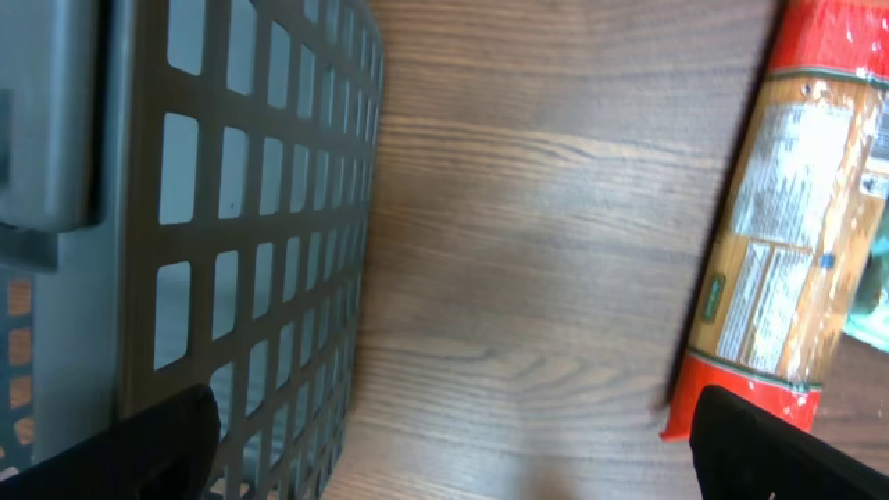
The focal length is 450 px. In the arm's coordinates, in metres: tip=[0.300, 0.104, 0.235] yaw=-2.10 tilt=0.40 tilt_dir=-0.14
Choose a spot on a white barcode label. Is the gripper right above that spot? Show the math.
White barcode label: at (795, 160)
Where the gripper would land: (496, 268)
Error right in the picture ≈ 0.176 m
Error up in the picture ≈ 0.073 m
Picture right, in the arm's axes = (cos(yaw), sin(yaw)) = (cos(-2.10), sin(-2.10)) = (-0.505, -0.863)
Picture up, in the arm's axes = (-sin(yaw), cos(yaw)) = (0.863, -0.505)
Move = error right * picture right + error up * picture up = 0.176 * (-0.505, -0.863) + 0.073 * (0.863, -0.505) = (-0.026, -0.189) m
New position = tip + move = (0.300, 0.104) + (-0.026, -0.189) = (0.274, -0.085) m
Distance to move = sqrt((-0.026)^2 + (-0.189)^2) = 0.191 m
Lined up (within 0.02 m)? 0.191 >= 0.02, so no
